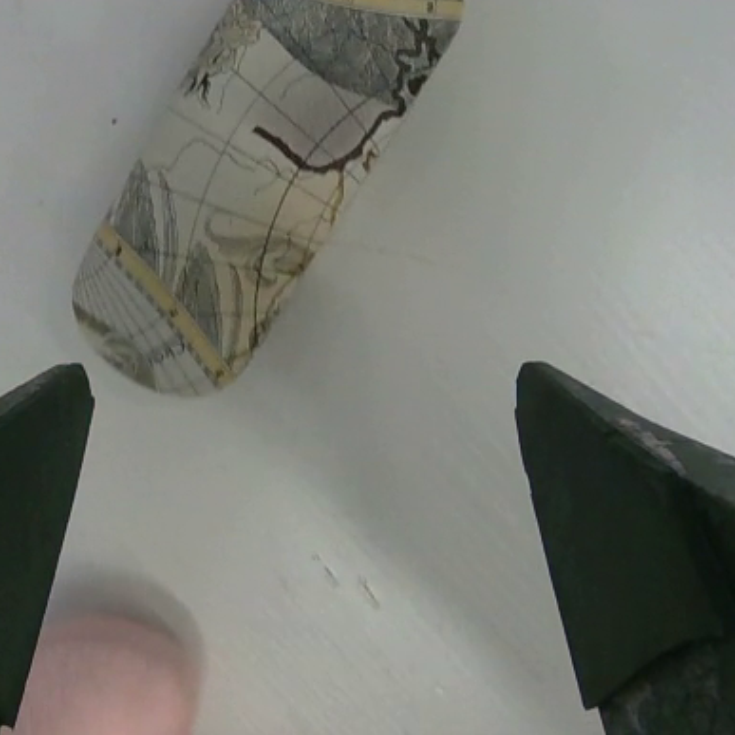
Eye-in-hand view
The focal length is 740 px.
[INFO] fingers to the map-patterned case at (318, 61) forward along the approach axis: 0.095 m.
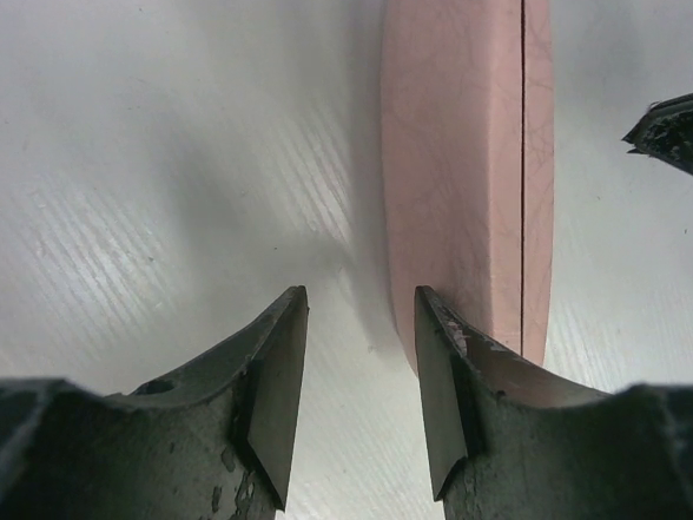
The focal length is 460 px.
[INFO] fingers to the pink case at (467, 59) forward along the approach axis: 0.037 m.
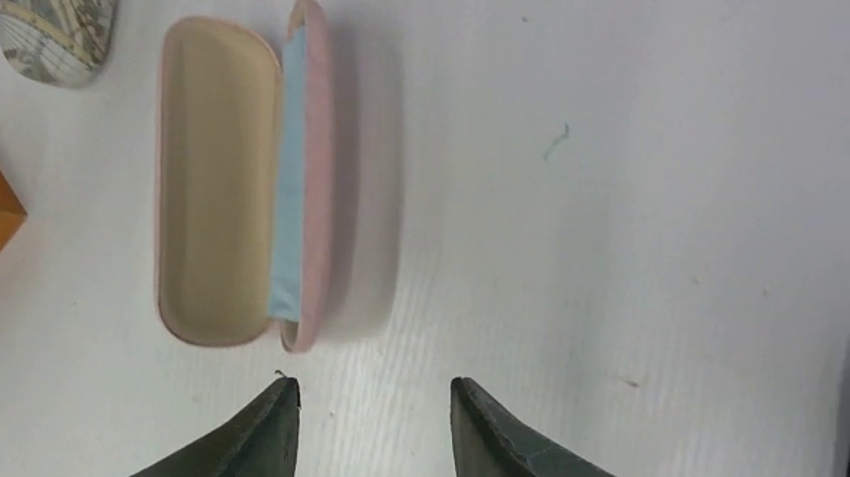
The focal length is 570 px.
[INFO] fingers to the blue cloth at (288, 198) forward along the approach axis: 0.144 m.
